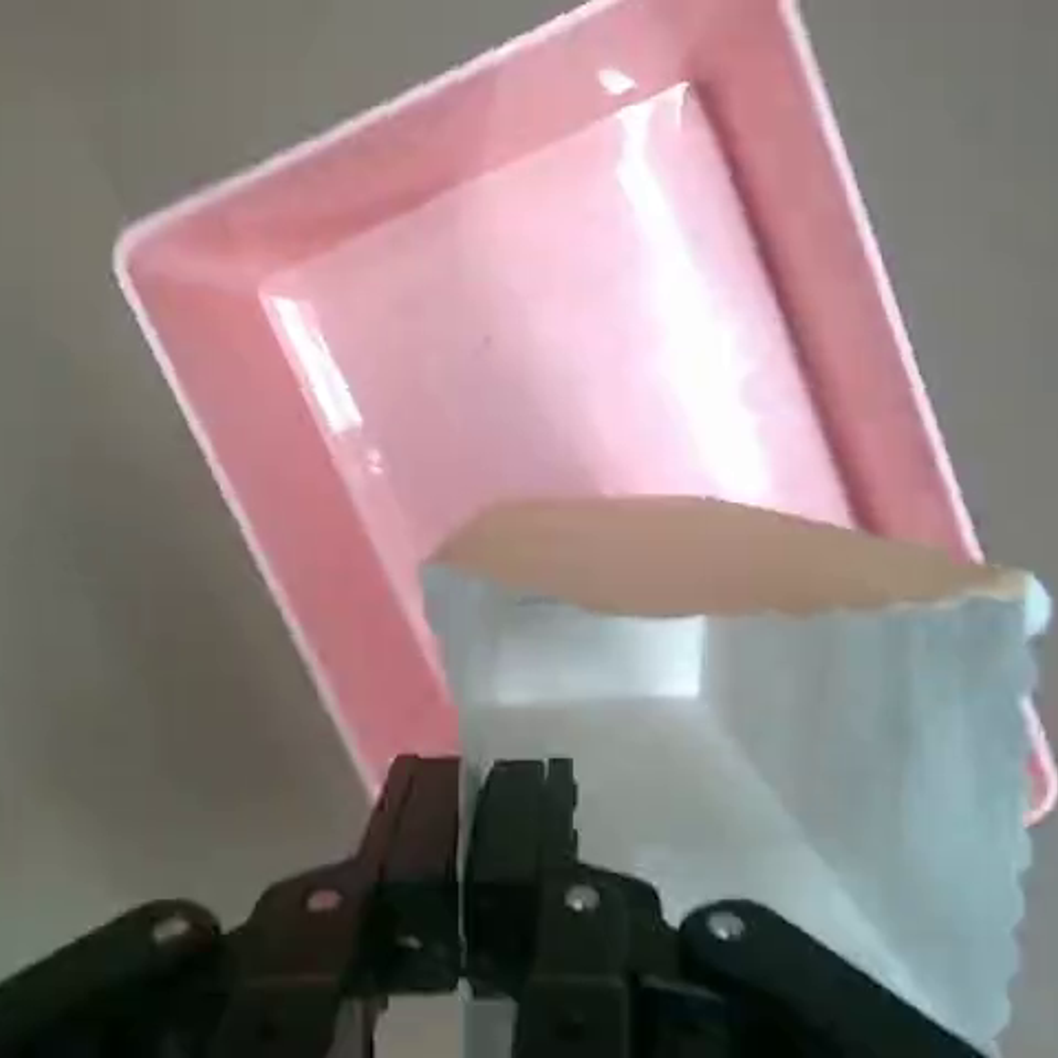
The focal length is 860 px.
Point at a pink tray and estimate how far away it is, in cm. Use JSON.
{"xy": [497, 292], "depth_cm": 38.3}
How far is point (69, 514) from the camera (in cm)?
41.9
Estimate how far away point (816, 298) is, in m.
0.341
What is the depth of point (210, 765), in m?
0.442
